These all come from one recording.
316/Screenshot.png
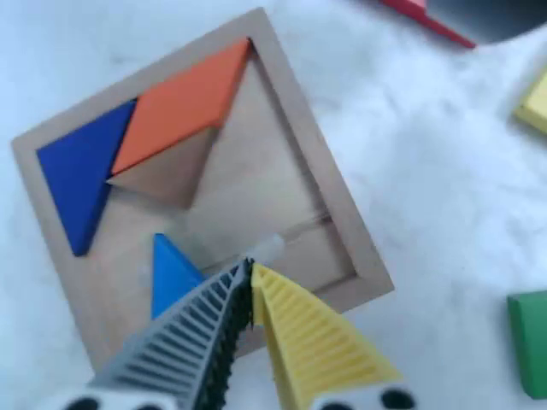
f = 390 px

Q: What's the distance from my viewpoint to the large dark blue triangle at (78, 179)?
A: 6.2 inches.
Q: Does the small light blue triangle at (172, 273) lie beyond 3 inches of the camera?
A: Yes.
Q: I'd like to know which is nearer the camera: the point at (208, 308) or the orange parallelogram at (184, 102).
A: The point at (208, 308).
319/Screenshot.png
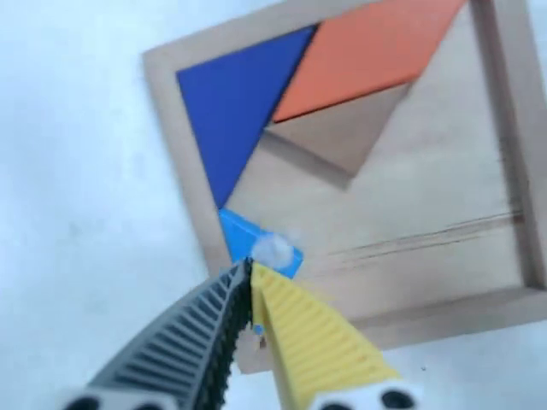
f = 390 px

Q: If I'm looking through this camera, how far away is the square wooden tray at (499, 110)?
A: 4.9 inches.
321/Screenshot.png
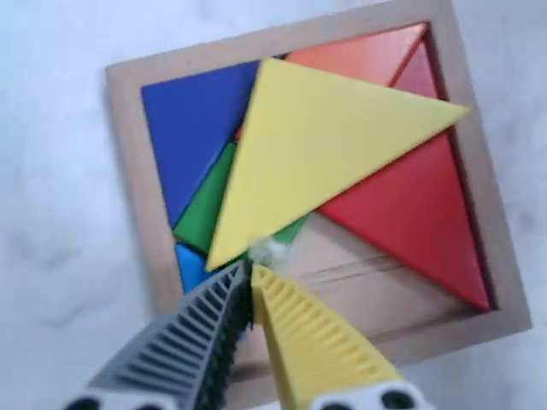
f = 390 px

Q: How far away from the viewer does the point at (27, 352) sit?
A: 5.2 inches.
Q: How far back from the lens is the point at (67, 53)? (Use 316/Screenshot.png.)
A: 6.8 inches.
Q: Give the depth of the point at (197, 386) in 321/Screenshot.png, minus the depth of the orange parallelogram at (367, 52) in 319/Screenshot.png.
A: -1.7 inches.
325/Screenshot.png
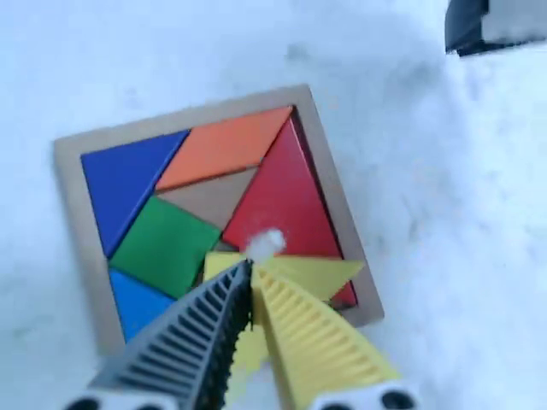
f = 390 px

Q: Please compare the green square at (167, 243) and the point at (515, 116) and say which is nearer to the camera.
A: The green square at (167, 243).
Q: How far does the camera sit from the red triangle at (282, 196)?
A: 7.0 inches.
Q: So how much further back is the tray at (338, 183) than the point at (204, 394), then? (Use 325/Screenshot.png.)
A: 4.1 inches.
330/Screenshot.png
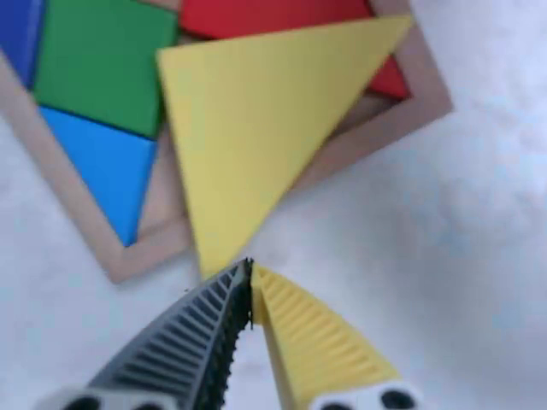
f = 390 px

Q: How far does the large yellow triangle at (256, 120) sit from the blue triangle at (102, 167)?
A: 2.0 inches.
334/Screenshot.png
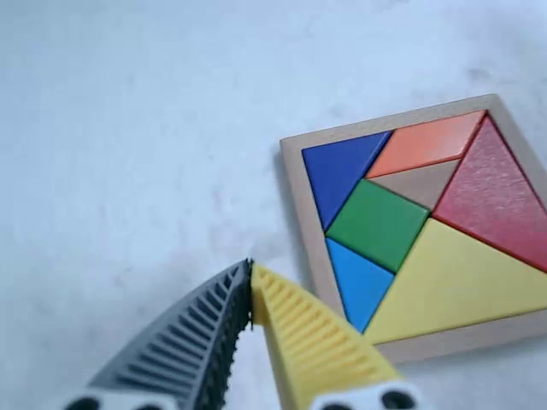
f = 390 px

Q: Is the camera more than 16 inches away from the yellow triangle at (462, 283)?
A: No.
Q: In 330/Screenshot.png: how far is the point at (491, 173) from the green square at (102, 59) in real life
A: 4.9 inches.
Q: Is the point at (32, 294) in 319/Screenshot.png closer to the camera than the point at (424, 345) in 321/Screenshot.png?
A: No.
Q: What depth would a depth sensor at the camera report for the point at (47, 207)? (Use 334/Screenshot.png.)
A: 8.3 inches.
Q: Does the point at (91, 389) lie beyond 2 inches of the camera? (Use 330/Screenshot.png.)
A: Yes.
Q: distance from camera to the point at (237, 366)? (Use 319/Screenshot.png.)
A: 6.0 inches.
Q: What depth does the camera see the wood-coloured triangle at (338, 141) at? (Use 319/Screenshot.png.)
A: 5.1 inches.
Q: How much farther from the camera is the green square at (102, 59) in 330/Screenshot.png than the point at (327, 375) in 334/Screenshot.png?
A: 1.2 inches.
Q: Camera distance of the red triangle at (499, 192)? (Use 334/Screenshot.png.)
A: 7.0 inches.
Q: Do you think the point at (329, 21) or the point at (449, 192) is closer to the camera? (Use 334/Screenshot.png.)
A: The point at (449, 192).
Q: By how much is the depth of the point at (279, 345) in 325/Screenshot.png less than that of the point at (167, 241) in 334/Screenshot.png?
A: 4.0 inches.
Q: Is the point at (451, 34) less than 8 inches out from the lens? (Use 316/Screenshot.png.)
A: Yes.
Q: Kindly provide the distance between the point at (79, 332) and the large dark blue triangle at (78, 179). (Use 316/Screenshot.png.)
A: 2.4 inches.
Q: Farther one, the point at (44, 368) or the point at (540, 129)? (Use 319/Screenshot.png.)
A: The point at (44, 368).
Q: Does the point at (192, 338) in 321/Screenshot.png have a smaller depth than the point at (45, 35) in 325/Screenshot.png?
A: Yes.
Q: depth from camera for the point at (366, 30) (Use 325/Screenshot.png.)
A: 8.3 inches.
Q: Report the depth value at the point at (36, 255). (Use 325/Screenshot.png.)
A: 6.6 inches.
